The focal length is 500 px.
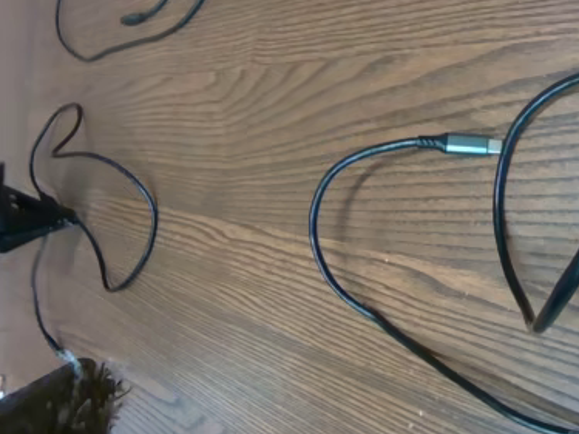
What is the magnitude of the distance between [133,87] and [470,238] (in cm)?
41.1

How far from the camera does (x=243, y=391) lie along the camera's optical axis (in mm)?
394

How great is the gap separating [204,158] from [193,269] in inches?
3.77

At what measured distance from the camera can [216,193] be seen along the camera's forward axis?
42.8 cm

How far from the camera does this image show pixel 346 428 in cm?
31.6

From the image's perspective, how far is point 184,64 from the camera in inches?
18.57

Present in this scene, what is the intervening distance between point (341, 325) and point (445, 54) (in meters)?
0.176

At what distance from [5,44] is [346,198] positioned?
25.94 inches

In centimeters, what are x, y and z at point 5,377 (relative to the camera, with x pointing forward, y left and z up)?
(80.1, 40.7, -23.3)

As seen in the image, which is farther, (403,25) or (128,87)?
(128,87)

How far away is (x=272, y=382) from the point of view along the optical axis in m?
0.370

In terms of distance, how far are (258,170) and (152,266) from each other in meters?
0.176

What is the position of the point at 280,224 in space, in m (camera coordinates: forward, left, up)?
(0.368, 0.005, -0.005)

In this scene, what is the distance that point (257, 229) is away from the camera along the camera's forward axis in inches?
15.24

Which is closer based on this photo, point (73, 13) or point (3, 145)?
point (73, 13)

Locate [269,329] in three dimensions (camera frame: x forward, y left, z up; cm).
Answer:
(37.3, 1.3, -8.2)

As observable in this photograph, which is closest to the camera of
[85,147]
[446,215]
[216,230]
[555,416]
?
[555,416]

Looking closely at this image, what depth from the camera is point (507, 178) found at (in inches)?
9.48

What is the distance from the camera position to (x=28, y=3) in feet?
2.542

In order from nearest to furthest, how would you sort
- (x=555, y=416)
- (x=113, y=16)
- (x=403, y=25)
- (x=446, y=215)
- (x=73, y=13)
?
(x=555, y=416)
(x=446, y=215)
(x=403, y=25)
(x=113, y=16)
(x=73, y=13)

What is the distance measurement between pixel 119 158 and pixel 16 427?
510 millimetres

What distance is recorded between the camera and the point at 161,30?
0.505 metres

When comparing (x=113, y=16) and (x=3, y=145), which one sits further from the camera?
(x=3, y=145)
